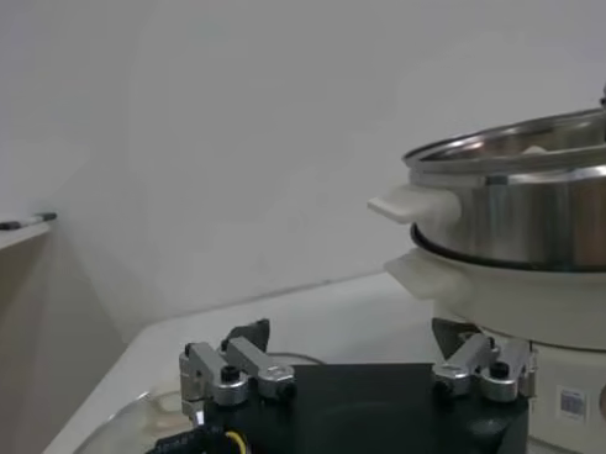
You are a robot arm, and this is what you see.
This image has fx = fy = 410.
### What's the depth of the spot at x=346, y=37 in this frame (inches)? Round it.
24 in.

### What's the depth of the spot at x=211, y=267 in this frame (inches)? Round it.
28 in.

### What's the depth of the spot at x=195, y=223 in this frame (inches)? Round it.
27 in.

